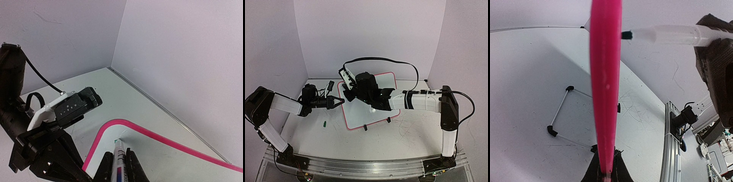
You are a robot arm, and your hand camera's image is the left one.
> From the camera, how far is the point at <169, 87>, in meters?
0.544 m
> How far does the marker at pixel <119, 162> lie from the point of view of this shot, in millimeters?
75 mm
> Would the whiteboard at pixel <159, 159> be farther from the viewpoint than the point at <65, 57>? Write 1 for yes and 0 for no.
0
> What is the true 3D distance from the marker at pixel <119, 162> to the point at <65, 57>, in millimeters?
530 mm
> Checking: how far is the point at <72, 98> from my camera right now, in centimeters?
12.4 cm
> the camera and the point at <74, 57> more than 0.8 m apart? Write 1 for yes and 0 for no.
0
